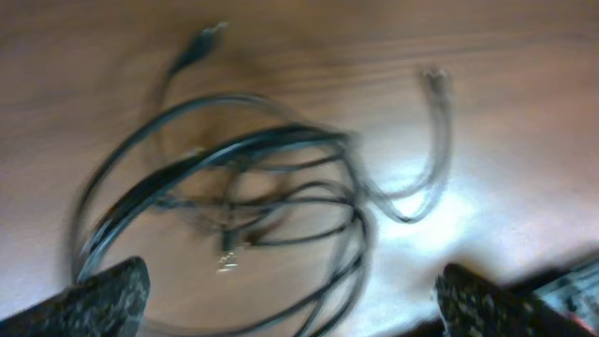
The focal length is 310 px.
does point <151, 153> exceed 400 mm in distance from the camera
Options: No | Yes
No
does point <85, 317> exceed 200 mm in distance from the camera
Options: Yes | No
No
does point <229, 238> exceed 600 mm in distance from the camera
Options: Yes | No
No
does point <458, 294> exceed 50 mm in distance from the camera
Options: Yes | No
Yes
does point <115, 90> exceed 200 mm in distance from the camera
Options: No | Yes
Yes
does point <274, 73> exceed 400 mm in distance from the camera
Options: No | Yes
No
